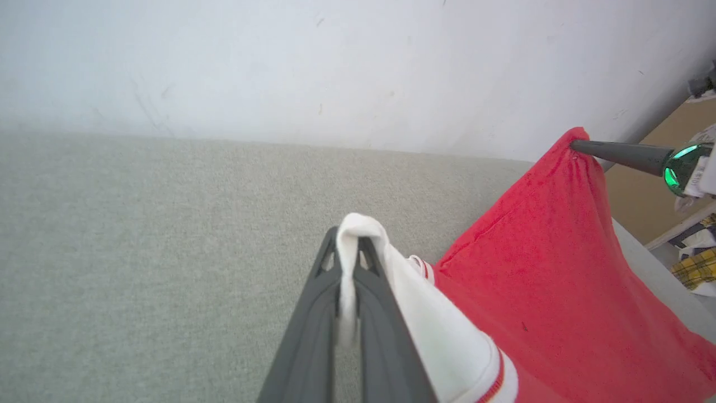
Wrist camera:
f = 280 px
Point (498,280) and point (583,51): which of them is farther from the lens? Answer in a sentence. The farther one is point (583,51).
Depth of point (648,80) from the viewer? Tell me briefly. Approximately 69.5 cm.
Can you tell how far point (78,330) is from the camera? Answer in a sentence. I'd estimate 15.2 cm.
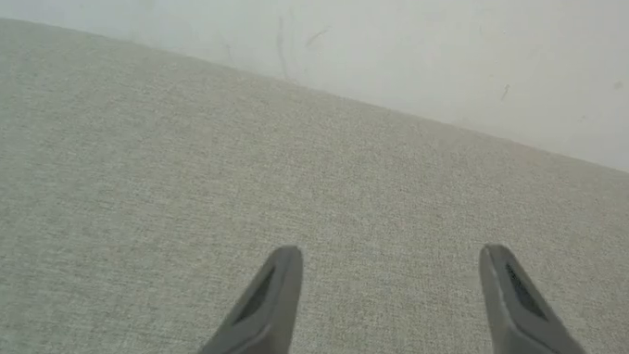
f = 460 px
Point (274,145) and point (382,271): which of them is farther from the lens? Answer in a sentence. The farther one is point (274,145).
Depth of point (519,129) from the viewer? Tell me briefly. Approximately 54.7 cm.
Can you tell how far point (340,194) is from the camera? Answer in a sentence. I'd estimate 27.6 cm.
